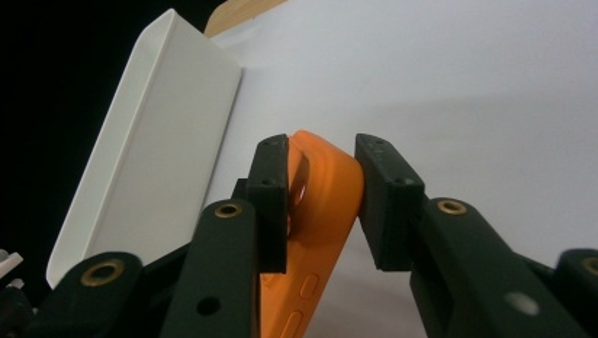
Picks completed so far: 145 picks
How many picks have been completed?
So far, 145 picks have been completed.
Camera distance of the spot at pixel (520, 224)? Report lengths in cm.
14.5
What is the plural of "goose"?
The plural of "goose" is "geese".
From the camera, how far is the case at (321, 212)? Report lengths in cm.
8.7
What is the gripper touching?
The gripper is touching an orange object that looks like a phone case.
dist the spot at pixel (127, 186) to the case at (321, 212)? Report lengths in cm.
24.2
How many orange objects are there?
There is one orange object.
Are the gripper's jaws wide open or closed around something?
Closed around something
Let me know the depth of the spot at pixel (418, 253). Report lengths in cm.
7.5
